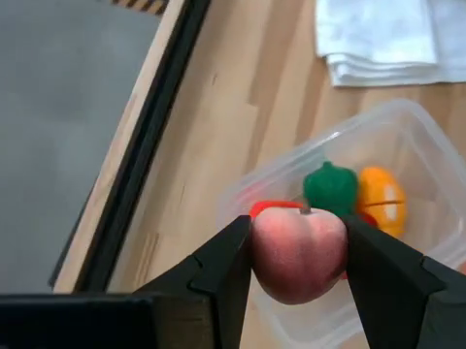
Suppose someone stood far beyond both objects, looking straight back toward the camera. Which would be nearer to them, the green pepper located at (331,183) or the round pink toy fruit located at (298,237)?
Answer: The green pepper.
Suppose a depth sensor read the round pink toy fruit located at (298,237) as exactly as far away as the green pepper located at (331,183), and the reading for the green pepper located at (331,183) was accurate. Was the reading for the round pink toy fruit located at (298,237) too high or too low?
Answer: Too high.
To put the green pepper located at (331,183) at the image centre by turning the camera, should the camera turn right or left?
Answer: Right.
